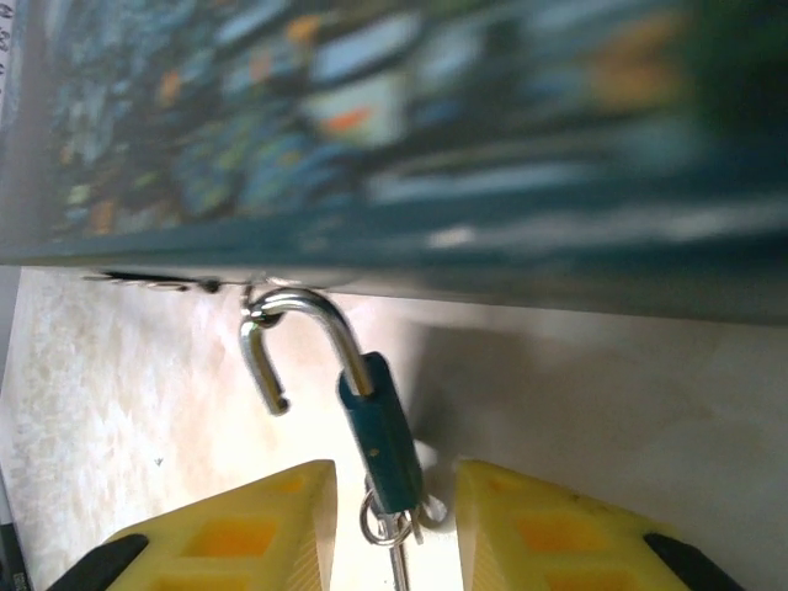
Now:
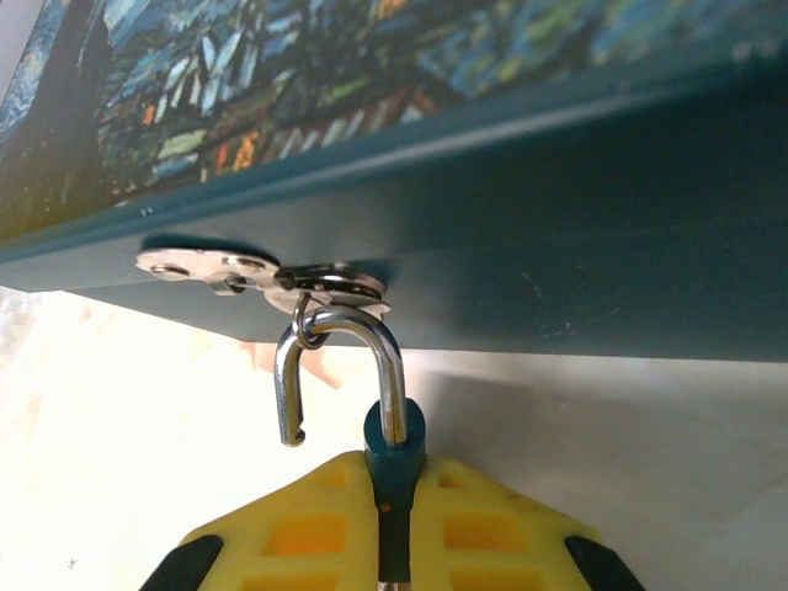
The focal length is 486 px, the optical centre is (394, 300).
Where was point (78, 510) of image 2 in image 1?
[157, 421]
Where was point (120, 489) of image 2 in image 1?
[183, 405]
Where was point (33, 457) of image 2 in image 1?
[122, 377]
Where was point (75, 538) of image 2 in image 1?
[158, 442]
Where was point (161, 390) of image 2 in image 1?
[203, 323]
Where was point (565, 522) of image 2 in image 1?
on the gripper
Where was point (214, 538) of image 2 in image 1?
on the gripper
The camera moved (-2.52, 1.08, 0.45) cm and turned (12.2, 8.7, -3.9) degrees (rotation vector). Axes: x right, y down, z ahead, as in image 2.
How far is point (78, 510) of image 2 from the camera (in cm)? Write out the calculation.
Same point in image 1: (157, 421)
Lens distortion: small
Corrected for the turn = (157, 421) rotated by (-12.2, -8.7, 3.9) degrees = (19, 535)
Disparity in x = 19 - 78 = -59 px
Pixels from centre = 19 - 394 = -375 px
Depth = (focal length * move right - pixels from centre * move ahead) / disparity = (486 * (-2.52) - (-375) * 0.45) / (-59) = (-1224.72 - (-168.75)) / (-59) = -1055.97 / (-59) = 17.9 cm
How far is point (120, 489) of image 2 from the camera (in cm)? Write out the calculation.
Same point in image 1: (183, 405)
Lens distortion: small
Corrected for the turn = (183, 405) rotated by (-12.2, -8.7, 3.9) degrees = (56, 515)
Disparity in x = 56 - 120 = -64 px
Pixels from centre = 56 - 394 = -338 px
Depth = (focal length * move right - pixels from centre * move ahead) / disparity = (486 * (-2.52) - (-338) * 0.45) / (-64) = (-1224.72 - (-152.1)) / (-64) = -1072.62 / (-64) = 16.8 cm
